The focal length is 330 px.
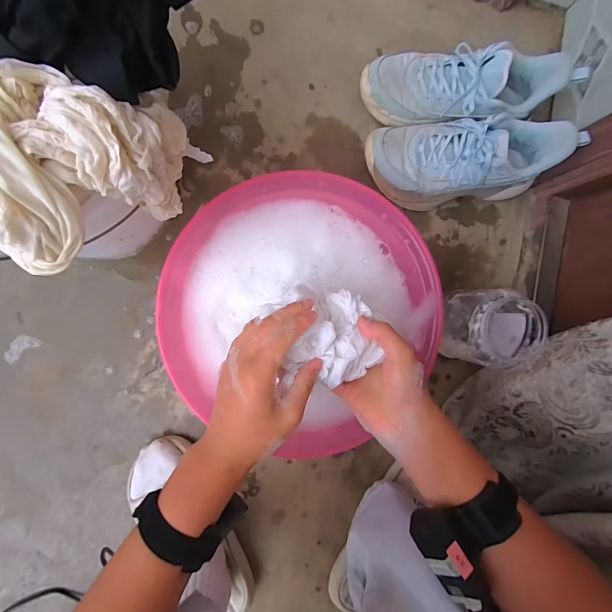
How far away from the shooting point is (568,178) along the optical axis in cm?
48.6

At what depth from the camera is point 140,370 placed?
1.629 ft

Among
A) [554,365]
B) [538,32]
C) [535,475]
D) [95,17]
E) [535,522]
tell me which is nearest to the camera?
[95,17]

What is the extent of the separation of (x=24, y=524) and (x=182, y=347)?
37.9 centimetres

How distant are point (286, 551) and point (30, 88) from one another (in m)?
0.625

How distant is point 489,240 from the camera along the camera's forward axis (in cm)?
55.7

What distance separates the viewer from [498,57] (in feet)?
1.438

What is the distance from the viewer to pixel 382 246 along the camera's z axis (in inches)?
18.14

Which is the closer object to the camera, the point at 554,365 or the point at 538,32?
the point at 554,365

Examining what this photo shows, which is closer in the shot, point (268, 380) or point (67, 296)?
point (268, 380)

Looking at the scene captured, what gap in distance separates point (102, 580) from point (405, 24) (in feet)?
2.564

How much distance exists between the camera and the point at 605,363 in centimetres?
32.4

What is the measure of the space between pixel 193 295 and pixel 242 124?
286mm

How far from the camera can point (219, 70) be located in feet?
1.630

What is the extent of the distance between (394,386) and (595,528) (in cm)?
26.6

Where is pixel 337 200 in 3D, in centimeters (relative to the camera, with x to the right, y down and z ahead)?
(4.0, -13.4, 42.0)

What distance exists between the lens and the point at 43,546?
48.1 centimetres

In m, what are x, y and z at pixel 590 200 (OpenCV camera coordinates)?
(0.421, -0.156, 0.490)

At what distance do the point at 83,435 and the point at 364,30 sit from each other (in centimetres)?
75.3

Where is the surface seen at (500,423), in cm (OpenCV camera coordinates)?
(26.0, 15.6, 44.0)

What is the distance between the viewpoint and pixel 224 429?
0.289m

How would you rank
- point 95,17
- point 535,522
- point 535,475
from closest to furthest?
point 95,17 → point 535,522 → point 535,475

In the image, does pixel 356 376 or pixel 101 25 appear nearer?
pixel 101 25
